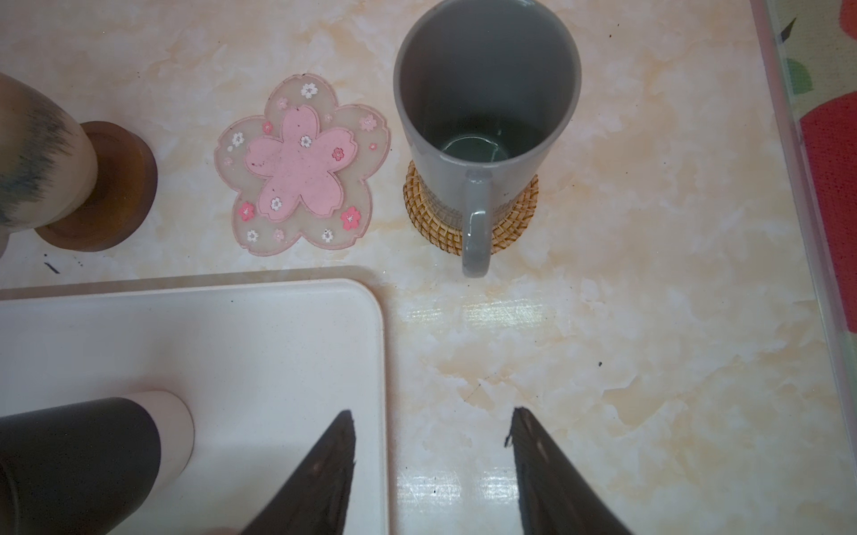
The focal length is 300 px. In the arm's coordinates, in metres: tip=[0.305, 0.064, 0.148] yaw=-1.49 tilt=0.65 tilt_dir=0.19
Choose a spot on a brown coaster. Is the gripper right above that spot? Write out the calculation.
Brown coaster: at (125, 199)
Spot straight below the gripper: (443, 361)
Gap right in the image ≈ -0.268 m
Gap up in the image ≈ 0.124 m
Image right, in the arm's axes = (cos(yaw), sin(yaw)) = (cos(-1.49), sin(-1.49)) = (0.081, -0.997)
Image up, in the arm's axes = (-sin(yaw), cos(yaw)) = (0.997, 0.081)
Move = gap right · image right + gap up · image up = -0.268 · (0.081, -0.997) + 0.124 · (0.997, 0.081) = (0.102, 0.277) m
Target = tip + move = (0.305, 0.064) + (0.102, 0.277) = (0.407, 0.341) m
Distance to move = √(0.102² + 0.277²) = 0.295 m
Lined up (within 0.02 m)? 0.295 ≥ 0.02, so no
